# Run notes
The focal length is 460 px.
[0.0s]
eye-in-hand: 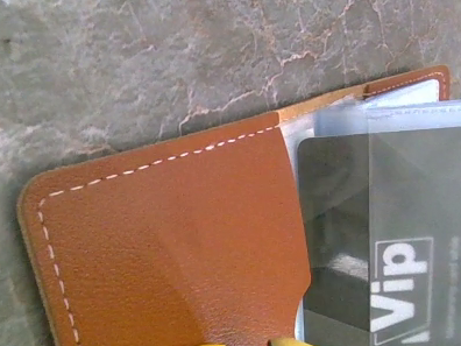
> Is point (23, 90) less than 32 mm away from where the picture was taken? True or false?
false
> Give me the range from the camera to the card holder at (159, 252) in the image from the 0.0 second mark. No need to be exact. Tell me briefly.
82 mm.
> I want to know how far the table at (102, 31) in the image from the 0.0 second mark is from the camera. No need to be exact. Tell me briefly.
Roughly 76 mm from the viewpoint.
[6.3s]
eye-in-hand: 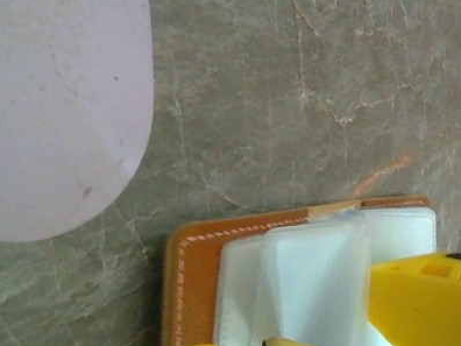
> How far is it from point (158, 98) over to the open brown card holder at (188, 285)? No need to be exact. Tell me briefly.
Somewhere around 44 mm.
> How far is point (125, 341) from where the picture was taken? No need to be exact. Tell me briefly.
It's 104 mm away.
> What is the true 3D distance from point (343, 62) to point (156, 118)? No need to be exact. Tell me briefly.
I'd say 82 mm.
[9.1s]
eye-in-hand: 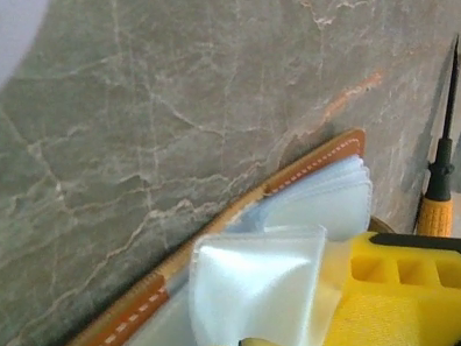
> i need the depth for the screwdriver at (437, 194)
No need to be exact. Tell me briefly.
Looks like 306 mm.
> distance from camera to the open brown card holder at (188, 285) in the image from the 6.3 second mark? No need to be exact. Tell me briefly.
Depth: 107 mm.
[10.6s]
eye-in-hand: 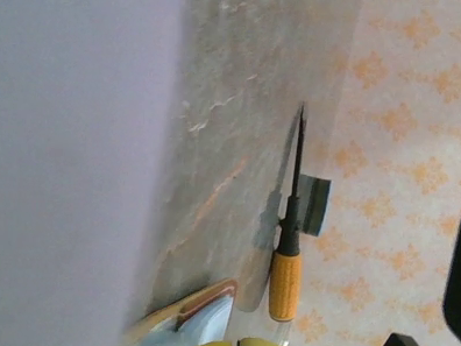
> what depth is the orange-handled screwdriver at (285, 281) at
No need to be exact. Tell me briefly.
It's roughly 323 mm from the lens.
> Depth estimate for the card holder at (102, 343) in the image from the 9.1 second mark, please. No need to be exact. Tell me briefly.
82 mm, roughly.
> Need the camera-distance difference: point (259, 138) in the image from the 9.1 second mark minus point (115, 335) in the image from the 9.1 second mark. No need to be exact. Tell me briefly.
I'd say 34 mm.
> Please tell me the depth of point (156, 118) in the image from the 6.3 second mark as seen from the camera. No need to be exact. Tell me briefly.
104 mm, roughly.
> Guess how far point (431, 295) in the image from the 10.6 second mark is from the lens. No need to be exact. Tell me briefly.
Around 709 mm.
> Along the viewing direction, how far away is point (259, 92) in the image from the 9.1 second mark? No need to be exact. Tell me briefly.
That's 112 mm.
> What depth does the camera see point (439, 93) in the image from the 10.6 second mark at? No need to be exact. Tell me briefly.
The depth is 702 mm.
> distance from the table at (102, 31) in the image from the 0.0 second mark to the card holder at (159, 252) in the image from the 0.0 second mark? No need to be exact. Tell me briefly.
39 mm
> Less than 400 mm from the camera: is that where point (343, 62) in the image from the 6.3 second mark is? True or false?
true
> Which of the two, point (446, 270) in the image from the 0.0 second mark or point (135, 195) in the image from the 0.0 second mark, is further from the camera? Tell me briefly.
The farther one is point (446, 270) in the image from the 0.0 second mark.
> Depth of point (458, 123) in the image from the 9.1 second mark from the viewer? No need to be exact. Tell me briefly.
Maybe 363 mm.
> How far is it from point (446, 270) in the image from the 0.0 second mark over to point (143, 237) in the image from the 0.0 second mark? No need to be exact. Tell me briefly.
The distance is about 79 mm.
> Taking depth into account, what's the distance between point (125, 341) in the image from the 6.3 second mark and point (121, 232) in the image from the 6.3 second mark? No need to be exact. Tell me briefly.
Around 26 mm.
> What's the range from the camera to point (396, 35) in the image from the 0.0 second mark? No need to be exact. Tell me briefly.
155 mm from the camera.
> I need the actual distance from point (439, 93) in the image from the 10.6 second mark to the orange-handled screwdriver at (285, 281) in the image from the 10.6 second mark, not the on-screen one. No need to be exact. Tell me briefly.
Around 512 mm.
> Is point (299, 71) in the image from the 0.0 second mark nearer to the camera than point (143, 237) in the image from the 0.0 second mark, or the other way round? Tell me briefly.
Point (143, 237) in the image from the 0.0 second mark is nearer the lens.
